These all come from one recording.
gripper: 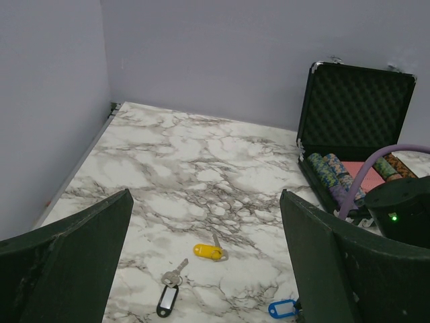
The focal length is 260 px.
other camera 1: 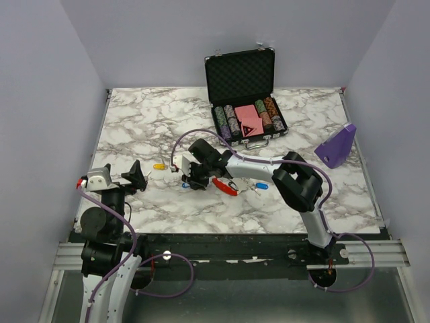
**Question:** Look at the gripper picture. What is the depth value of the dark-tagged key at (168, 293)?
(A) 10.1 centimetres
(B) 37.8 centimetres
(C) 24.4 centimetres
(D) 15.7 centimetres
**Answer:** B

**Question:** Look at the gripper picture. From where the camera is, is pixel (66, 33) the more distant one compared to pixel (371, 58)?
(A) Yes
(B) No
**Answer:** B

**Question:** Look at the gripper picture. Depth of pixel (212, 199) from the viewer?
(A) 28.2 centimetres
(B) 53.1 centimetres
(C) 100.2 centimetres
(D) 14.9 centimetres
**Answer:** B

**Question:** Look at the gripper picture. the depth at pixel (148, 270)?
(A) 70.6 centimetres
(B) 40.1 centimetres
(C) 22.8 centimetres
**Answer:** B

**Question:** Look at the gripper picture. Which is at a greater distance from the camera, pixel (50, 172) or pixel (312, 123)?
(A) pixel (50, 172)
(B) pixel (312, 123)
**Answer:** B

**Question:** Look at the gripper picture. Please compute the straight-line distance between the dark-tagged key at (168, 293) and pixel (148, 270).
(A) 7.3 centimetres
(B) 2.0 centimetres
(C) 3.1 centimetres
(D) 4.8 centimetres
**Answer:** D

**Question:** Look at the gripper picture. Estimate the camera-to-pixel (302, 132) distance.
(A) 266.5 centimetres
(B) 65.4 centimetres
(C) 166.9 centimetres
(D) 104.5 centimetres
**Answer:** B

